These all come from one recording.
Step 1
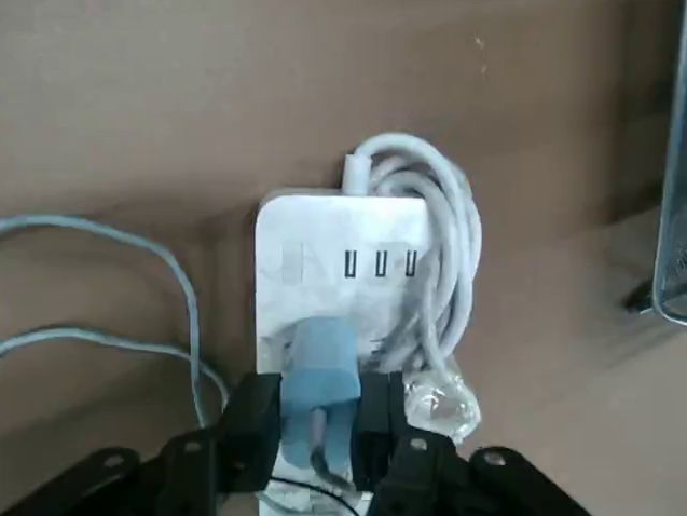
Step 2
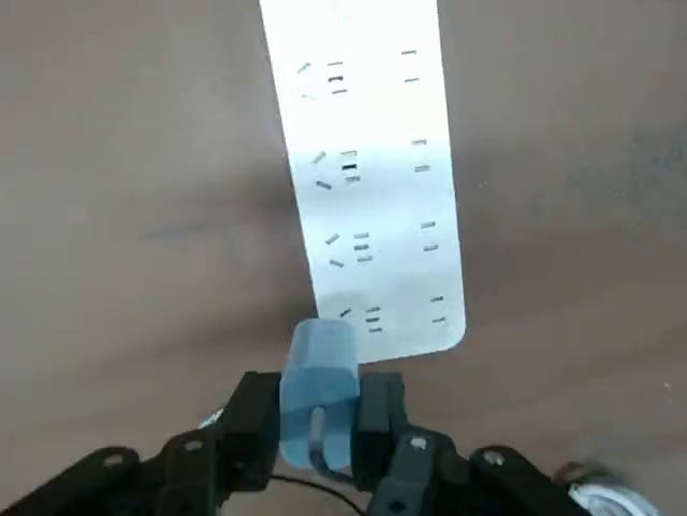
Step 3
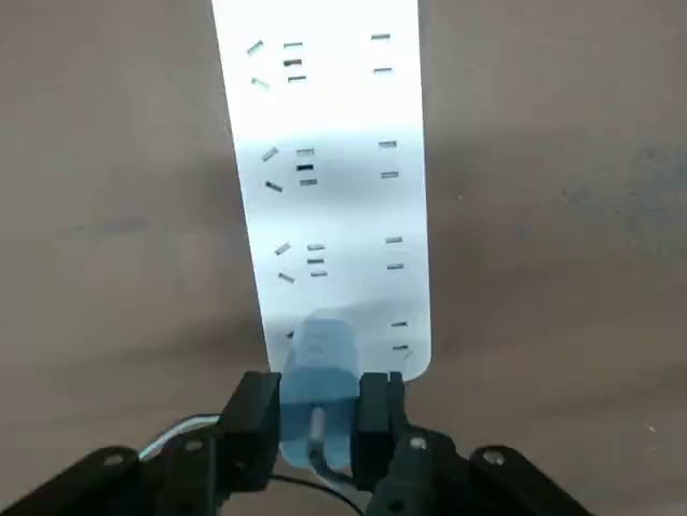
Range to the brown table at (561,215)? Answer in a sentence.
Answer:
It's roughly 21.1 centimetres from the lens.
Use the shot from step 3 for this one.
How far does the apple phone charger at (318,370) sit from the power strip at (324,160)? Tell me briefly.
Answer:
roughly 9.0 centimetres
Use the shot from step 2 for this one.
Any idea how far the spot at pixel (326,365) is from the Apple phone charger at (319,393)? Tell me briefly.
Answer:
Estimated: 0.9 centimetres.
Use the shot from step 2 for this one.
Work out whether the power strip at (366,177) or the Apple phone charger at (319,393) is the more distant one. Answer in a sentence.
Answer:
My answer is the power strip.
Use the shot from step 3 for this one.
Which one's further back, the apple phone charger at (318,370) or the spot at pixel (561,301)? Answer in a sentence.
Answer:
The spot at pixel (561,301) is further.
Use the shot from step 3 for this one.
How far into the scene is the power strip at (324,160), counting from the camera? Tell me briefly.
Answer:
17.9 centimetres.
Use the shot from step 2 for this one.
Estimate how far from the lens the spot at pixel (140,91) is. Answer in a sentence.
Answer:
The depth is 21.7 centimetres.
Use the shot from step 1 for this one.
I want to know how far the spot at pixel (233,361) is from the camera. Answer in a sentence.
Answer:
That's 20.8 centimetres.
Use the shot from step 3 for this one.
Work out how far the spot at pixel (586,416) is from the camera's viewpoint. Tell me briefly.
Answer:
Depth: 24.5 centimetres.
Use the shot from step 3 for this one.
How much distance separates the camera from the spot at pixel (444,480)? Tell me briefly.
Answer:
Close to 9.5 centimetres.
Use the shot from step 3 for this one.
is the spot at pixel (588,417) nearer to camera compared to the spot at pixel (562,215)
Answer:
no
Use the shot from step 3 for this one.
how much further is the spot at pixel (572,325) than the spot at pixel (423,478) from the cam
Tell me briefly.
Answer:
Something like 13.9 centimetres.
